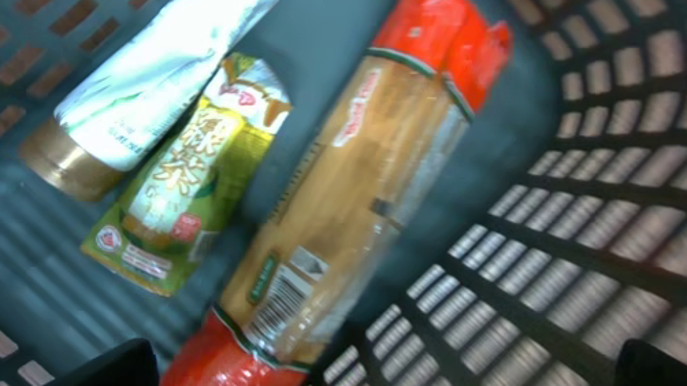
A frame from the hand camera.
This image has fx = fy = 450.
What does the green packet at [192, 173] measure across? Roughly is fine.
Looks like 2 inches.
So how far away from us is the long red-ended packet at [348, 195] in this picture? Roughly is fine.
Estimated at 10 inches.
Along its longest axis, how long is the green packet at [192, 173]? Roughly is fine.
About 5 inches, I think.
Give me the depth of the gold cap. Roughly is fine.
Roughly 9 inches from the viewpoint.
